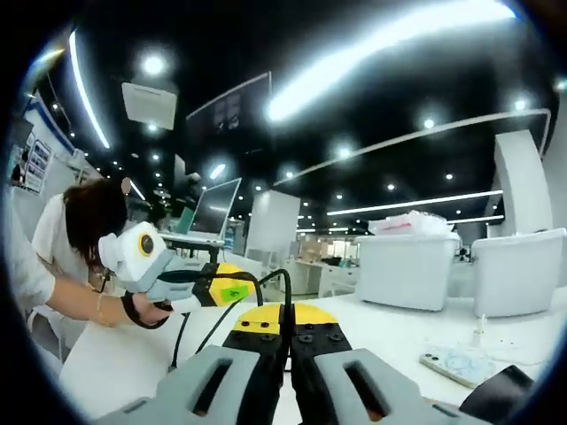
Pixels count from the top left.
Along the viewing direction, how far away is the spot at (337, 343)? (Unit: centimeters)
6.2 cm.

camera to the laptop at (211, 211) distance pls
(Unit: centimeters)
72.9 cm.

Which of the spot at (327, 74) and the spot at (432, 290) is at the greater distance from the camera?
The spot at (327, 74).

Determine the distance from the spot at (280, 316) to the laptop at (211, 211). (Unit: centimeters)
72.9 cm.

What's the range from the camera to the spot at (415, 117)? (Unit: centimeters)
209.1 cm.

